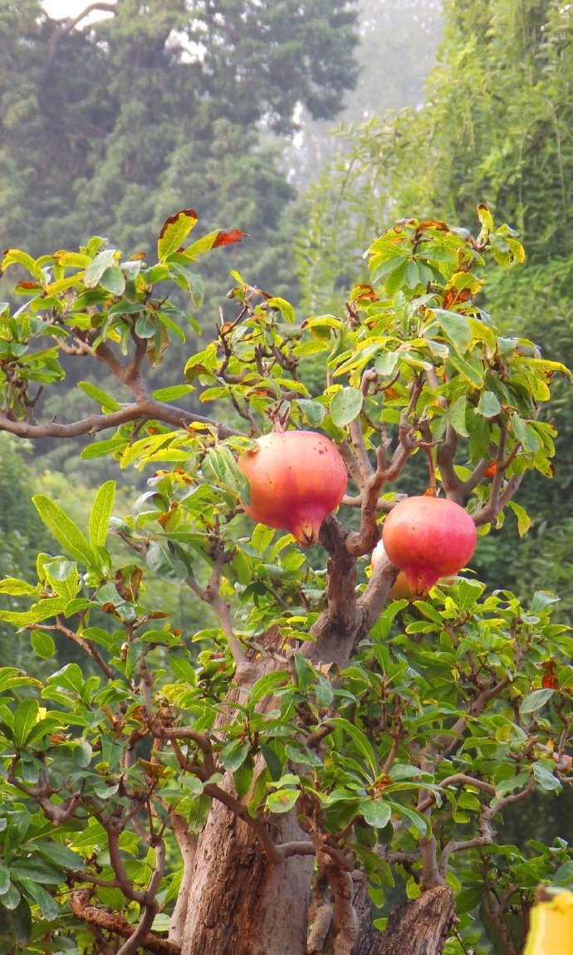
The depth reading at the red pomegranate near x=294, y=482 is 128 cm.
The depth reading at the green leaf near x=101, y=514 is 133 cm.
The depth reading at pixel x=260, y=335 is 148 cm.
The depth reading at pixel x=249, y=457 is 132 cm.
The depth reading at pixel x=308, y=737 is 133 cm.
